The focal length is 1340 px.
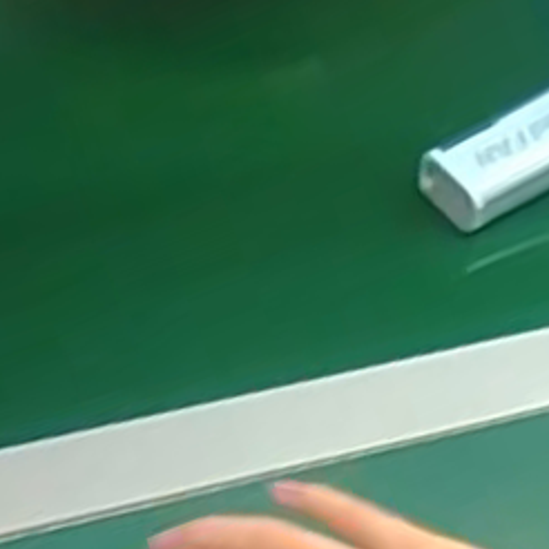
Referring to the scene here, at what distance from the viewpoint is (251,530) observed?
1.316 ft

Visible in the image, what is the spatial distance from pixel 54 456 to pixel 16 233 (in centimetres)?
38.6

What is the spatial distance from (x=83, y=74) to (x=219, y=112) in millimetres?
92

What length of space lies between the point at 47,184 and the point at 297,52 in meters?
0.185

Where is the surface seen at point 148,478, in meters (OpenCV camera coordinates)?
(-0.050, 0.081, 0.527)

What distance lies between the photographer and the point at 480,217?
0.619 metres

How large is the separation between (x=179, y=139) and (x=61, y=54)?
0.096m

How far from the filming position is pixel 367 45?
0.859 meters

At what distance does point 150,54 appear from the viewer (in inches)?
33.87

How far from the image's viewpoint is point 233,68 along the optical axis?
0.866m

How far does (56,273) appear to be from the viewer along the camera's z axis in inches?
35.25

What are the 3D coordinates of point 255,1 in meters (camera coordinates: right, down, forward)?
(-0.012, -0.173, 0.850)

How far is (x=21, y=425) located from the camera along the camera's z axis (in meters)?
0.911

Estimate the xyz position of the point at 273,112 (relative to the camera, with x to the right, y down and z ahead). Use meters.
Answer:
(-0.001, -0.106, 0.878)

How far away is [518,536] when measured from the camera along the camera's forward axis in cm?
53.7

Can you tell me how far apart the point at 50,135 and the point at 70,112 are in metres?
0.020

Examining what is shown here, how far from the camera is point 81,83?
862mm
